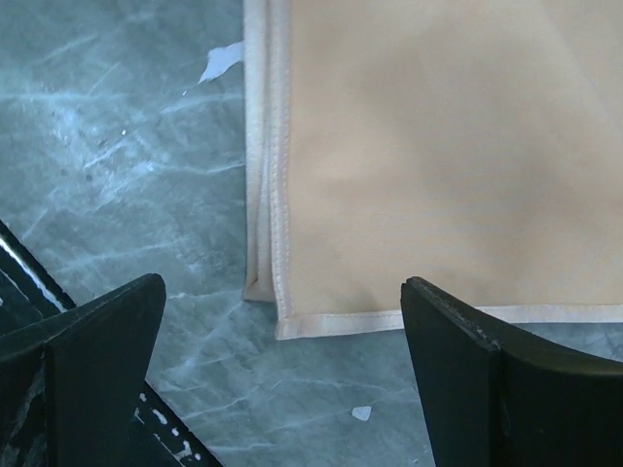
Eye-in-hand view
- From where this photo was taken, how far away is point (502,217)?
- Point (502,217) sits about 7.9 in away.
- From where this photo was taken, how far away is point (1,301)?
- Point (1,301) sits about 7.0 in away.
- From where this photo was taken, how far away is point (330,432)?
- Point (330,432) sits about 8.4 in away.
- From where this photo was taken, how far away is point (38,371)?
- Point (38,371) sits about 3.0 in away.
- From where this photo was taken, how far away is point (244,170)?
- Point (244,170) sits about 7.1 in away.
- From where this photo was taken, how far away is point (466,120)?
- Point (466,120) sits about 7.4 in away.
